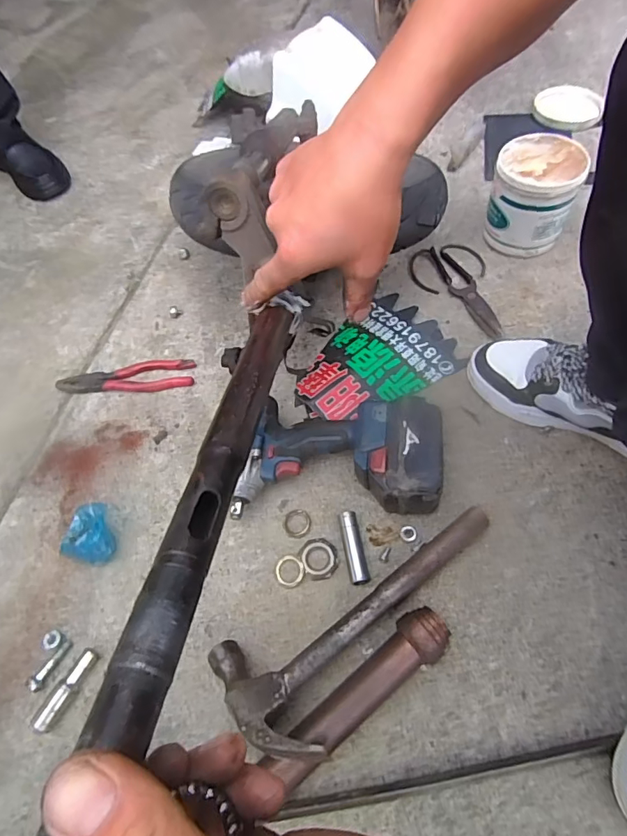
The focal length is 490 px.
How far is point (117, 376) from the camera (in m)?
0.690
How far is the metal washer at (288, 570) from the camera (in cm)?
54.4
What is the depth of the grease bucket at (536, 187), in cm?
72.3
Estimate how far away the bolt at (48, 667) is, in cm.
51.7
